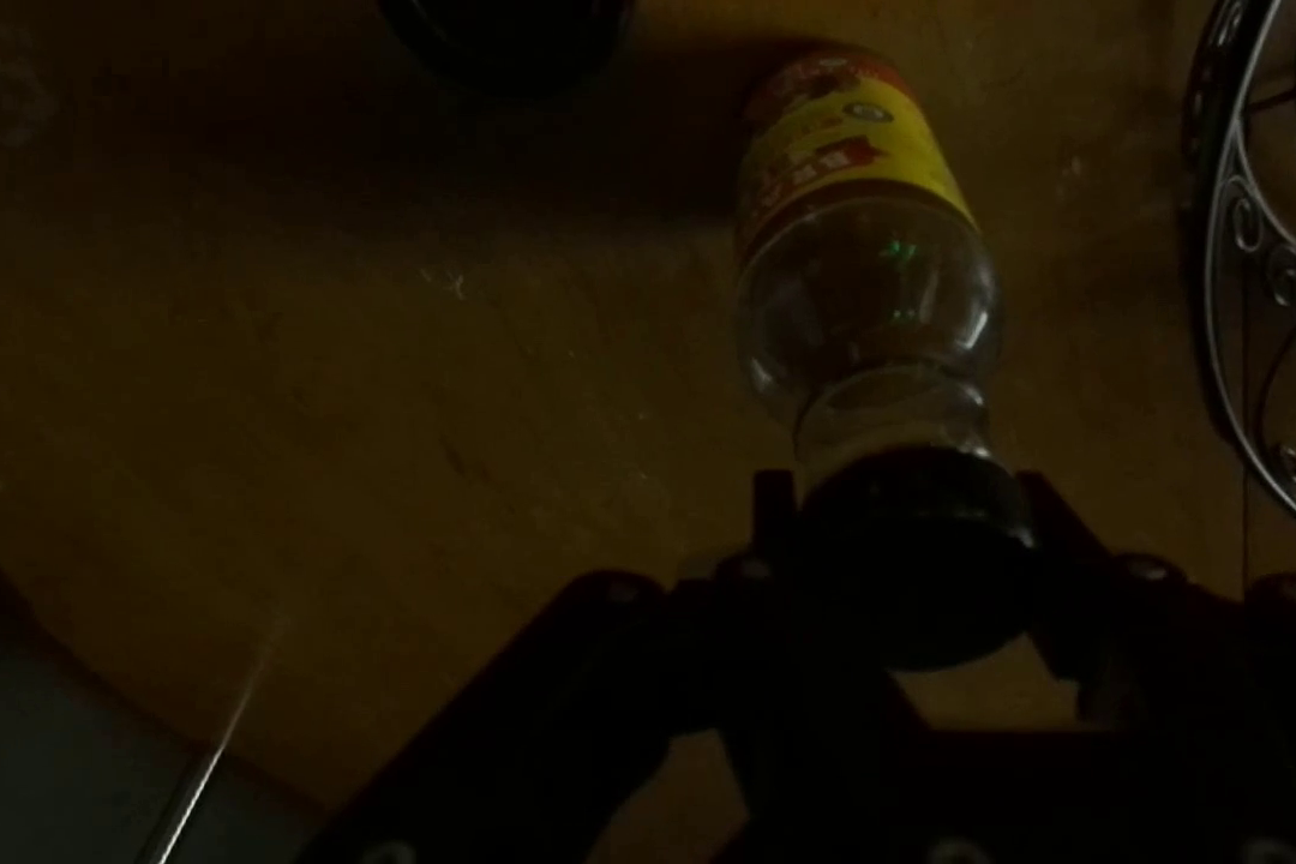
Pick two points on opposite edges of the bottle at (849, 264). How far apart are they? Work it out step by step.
Physical size: about 5.4 cm
Opposite edges: (737, 286), (982, 240)
Apparent size = sqrt((982 - 737)^2 + (286 - 240)^2) = 249 px
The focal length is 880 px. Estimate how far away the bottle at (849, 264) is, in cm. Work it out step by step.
Distance = focal length * physical size / apparent size = 880 * 5.4 / 249 = 19.1 cm
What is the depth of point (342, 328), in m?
0.34
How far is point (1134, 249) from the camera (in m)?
0.31
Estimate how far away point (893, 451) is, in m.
0.14
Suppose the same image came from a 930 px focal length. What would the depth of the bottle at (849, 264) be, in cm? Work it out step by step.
Distance = focal length * physical size / apparent size = 930 * 5.4 / 249 = 20.2 cm
